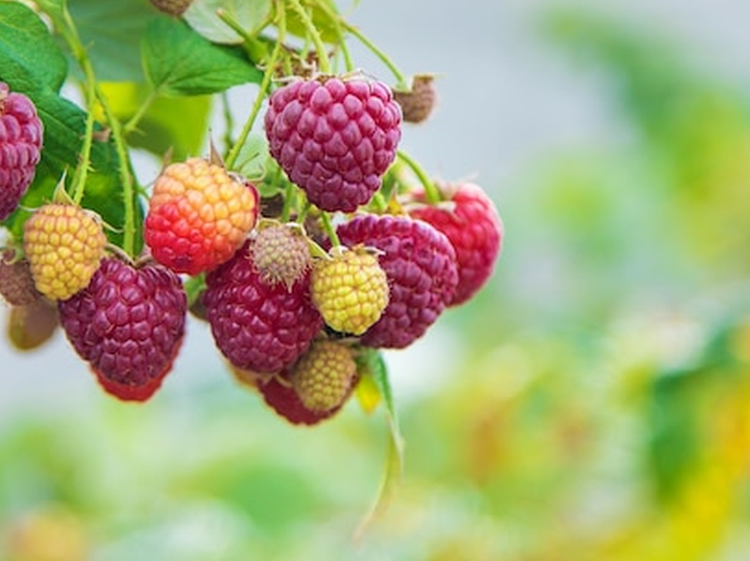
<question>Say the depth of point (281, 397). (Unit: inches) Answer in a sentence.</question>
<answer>Point (281, 397) lies at roughly 17 inches from the camera.</answer>
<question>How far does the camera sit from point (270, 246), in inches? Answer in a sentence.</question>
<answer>The depth at point (270, 246) is 15 inches.</answer>
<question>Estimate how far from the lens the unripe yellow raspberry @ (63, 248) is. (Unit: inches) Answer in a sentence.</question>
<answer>The camera is separated from the unripe yellow raspberry @ (63, 248) by 15 inches.</answer>
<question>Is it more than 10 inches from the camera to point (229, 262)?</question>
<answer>yes</answer>
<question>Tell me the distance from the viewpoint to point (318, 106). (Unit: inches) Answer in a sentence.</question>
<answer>Point (318, 106) lies at roughly 15 inches from the camera.</answer>
